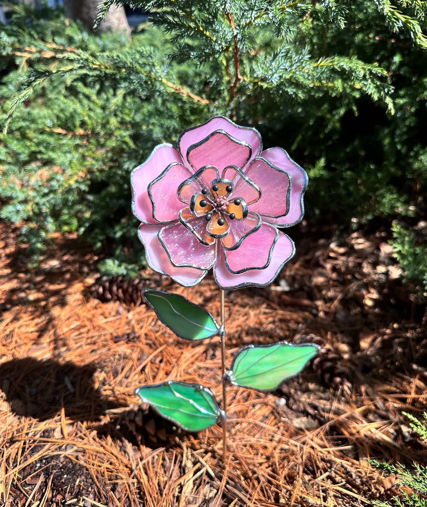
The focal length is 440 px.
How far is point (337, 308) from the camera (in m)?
0.539
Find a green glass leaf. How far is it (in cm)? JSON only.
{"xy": [269, 364], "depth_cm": 36.9}
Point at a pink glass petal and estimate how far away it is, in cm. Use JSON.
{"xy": [219, 125], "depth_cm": 34.5}
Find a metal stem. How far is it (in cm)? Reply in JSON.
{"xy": [222, 372], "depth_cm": 37.2}
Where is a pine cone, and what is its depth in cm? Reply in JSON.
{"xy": [121, 289], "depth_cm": 56.3}
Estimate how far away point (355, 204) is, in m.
0.573
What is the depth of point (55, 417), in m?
0.432
